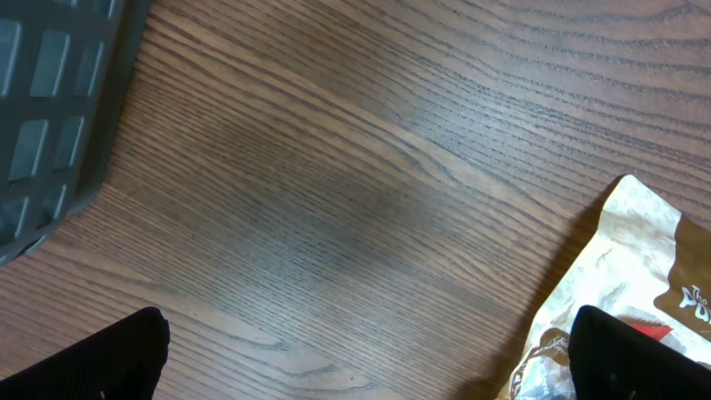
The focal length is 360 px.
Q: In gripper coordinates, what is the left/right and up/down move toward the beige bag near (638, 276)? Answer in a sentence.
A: Move 150 millimetres right and 47 millimetres down.
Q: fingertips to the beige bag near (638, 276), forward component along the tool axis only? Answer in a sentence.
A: I'd say 83 millimetres.
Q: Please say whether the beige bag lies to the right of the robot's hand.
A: yes
